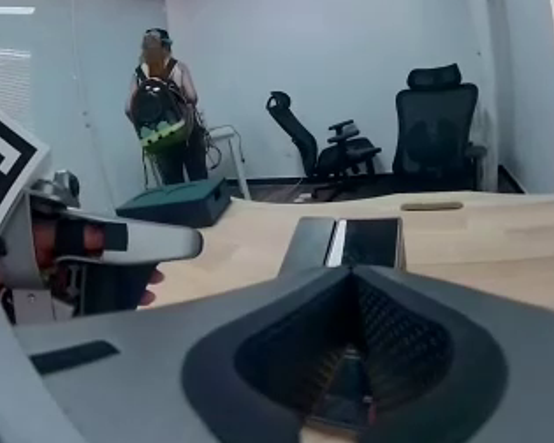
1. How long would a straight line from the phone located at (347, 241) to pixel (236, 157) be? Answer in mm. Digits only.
2230
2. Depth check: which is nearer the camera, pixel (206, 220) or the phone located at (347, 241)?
phone located at (347, 241)
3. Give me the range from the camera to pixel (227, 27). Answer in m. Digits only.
2.261
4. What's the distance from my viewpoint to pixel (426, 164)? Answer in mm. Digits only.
1294
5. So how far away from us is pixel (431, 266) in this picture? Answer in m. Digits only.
0.314
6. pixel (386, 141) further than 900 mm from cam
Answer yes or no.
yes
